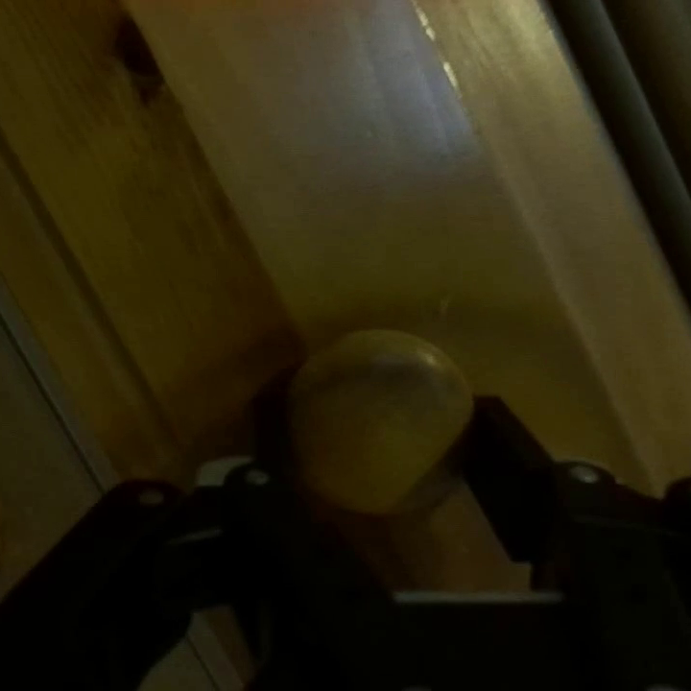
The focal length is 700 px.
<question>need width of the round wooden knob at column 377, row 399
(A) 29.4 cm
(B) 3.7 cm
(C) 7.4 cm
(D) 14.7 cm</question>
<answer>(B) 3.7 cm</answer>
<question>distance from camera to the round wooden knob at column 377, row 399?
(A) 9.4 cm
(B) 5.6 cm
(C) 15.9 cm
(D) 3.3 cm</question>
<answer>(C) 15.9 cm</answer>
